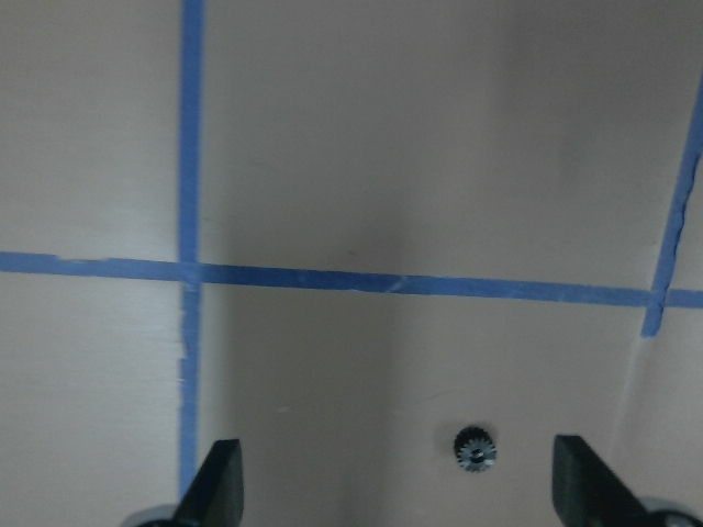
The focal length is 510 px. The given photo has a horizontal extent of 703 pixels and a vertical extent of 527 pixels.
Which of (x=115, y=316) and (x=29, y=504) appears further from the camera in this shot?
(x=29, y=504)

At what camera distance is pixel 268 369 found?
0.878 ft

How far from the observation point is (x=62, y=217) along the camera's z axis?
0.800ft

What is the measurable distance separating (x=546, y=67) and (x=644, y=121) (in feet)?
0.183

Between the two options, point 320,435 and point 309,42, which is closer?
point 309,42

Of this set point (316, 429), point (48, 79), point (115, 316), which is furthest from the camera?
point (316, 429)

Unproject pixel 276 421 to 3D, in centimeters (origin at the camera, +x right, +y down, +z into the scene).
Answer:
(-4.2, 8.4, 27.5)

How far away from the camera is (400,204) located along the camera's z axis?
9.83 inches

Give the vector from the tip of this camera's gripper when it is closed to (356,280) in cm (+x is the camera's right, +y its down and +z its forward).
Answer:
(-1.1, -5.0, 9.8)

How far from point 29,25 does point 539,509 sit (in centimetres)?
36.2

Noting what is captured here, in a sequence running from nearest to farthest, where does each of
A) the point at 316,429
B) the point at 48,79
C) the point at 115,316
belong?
1. the point at 48,79
2. the point at 115,316
3. the point at 316,429

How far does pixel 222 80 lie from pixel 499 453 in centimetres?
24.4

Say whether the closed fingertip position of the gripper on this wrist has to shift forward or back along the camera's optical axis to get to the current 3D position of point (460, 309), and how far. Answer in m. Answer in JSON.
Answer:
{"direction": "forward", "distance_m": 0.104}

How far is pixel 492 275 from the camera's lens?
0.261m

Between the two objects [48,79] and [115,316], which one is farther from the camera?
[115,316]

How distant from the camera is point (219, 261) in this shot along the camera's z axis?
0.253 m

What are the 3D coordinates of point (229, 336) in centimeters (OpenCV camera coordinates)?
(-6.5, 3.7, 26.2)

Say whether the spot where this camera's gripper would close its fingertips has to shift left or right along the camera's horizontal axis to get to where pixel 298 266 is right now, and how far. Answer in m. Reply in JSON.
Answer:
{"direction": "left", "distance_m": 0.041}

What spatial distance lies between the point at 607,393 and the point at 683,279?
0.073 metres

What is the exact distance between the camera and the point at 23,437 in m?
0.271

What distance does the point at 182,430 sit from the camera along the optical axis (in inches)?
10.79

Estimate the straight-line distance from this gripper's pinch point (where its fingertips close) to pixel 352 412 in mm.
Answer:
119

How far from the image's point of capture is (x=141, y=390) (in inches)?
10.52

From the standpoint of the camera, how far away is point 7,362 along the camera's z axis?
0.853ft

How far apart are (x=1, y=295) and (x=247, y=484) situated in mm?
161

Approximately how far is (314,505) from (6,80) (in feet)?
0.869

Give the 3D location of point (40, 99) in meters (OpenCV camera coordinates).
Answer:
(-0.143, -0.076, 0.231)
